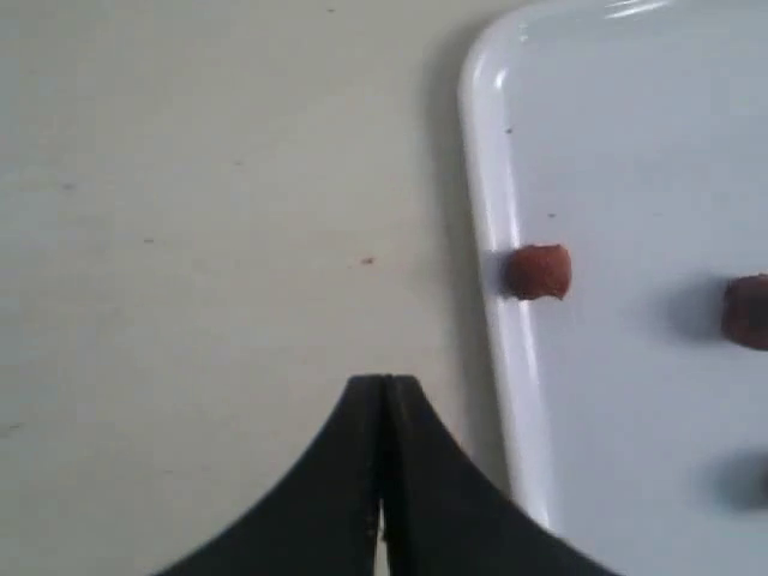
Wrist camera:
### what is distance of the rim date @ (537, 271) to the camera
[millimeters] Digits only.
229

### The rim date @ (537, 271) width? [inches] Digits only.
1.2

